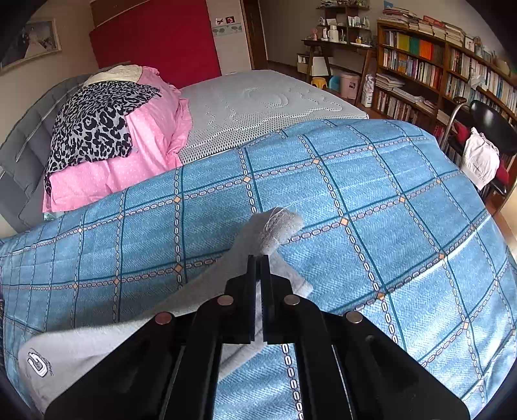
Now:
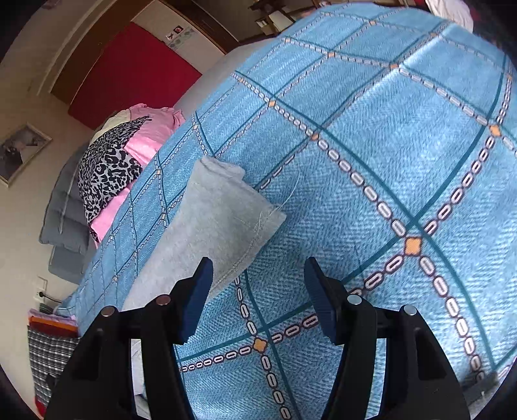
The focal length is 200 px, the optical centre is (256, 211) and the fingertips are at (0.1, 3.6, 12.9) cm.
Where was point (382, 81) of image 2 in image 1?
[431, 269]
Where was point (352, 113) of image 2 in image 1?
[406, 286]
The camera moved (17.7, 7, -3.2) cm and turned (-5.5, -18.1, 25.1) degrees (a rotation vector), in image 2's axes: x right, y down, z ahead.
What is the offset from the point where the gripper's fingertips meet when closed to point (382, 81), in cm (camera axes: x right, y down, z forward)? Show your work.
In image 1: (431, 269)
Lens distortion: too large to triangulate
Estimated depth ≈ 13.7 cm
Right of the camera ≈ 12.6 cm
Down from the camera ≈ -13.0 cm
Offset = (right, down, depth) - fingertips = (12.6, -13.0, 13.7) - (0.1, 3.6, 12.9) = (12.5, -16.6, 0.8) cm
Between the fingers? no
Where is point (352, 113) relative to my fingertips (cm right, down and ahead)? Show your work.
In image 1: (406, 286)
Lens distortion: too large to triangulate
Estimated depth ≈ 15.1 cm
Right of the camera ≈ 8.8 cm
Down from the camera ≈ -9.0 cm
Offset = (right, down, depth) - fingertips = (8.8, -9.0, 15.1) - (0.1, 3.6, 12.9) = (8.7, -12.6, 2.2) cm
Between the fingers? no
